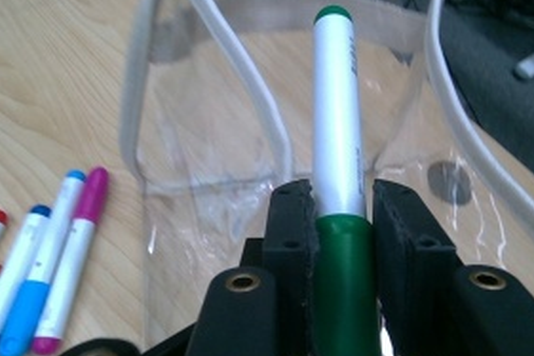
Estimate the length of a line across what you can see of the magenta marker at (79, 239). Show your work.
Actual size ~ 13.1 cm
Edge pixels: (42, 353), (103, 168)
Size in the image = sqrt((103 - 42)**2 + (353 - 168)**2) = 195 px
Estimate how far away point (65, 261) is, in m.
0.274
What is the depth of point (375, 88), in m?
0.432
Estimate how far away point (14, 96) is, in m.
0.349
